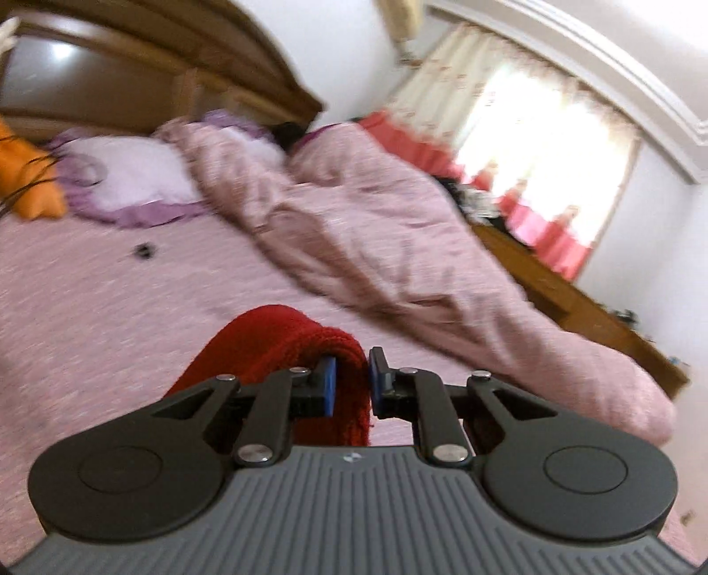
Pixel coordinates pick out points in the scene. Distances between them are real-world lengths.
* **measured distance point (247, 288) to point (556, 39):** 295.2 cm
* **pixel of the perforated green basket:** not in this picture
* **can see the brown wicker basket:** false
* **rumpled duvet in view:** true
